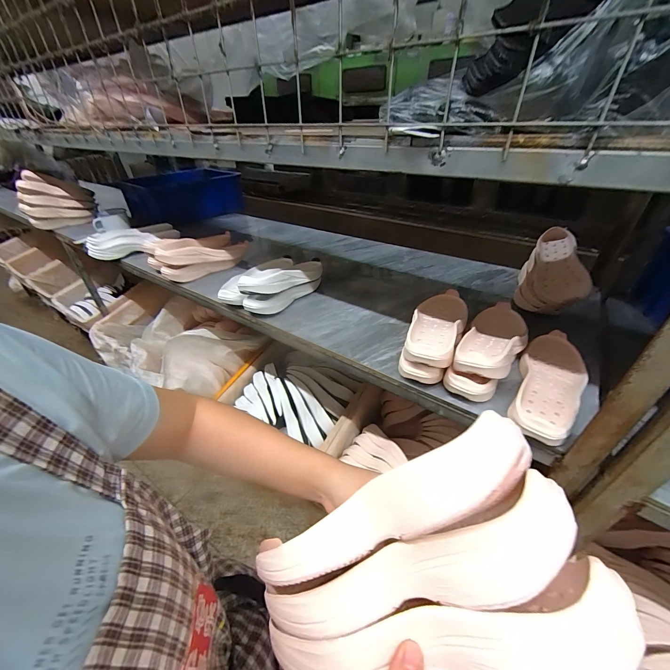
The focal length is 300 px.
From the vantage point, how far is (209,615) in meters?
0.249

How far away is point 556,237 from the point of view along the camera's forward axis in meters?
0.787

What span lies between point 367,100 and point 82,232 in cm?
192.4

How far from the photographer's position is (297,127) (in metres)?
0.441

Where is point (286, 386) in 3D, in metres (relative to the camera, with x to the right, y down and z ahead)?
(-0.176, 0.184, 1.092)

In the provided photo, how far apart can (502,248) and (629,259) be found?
2.719 feet

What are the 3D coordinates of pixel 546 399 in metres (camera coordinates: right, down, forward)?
(0.346, 0.105, 0.494)

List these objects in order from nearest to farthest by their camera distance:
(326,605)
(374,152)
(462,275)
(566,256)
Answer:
(326,605)
(374,152)
(566,256)
(462,275)

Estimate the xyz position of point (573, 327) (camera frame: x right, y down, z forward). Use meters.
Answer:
(0.538, -0.018, 0.682)

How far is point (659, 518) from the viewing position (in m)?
0.392

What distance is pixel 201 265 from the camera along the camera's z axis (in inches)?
37.67

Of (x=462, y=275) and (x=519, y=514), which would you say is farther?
(x=462, y=275)

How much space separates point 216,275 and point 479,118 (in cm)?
84.9

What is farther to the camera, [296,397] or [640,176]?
[296,397]

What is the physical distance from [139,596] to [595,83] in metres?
0.527

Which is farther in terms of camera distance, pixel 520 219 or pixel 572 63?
pixel 520 219

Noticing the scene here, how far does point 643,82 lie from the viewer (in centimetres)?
23.5

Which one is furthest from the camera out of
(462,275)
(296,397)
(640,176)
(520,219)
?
(520,219)

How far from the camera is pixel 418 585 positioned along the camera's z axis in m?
0.212

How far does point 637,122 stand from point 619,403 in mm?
296

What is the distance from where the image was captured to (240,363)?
1230 mm

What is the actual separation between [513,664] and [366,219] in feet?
6.377

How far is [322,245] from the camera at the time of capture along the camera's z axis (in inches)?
47.70
